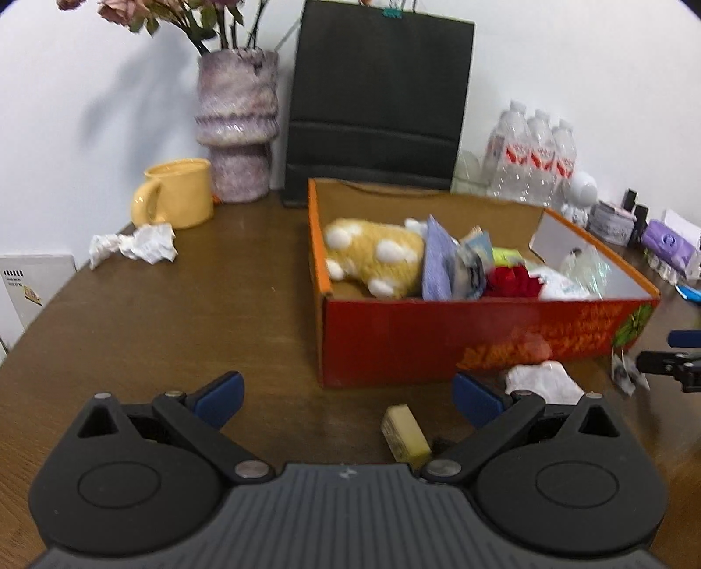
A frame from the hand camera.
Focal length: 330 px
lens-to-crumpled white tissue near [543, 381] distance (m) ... 0.177
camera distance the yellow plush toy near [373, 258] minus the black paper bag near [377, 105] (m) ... -0.145
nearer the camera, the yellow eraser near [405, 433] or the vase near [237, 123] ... yellow eraser
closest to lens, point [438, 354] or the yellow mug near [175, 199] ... point [438, 354]
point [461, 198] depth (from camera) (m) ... 0.374
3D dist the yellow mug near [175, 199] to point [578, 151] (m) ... 0.782
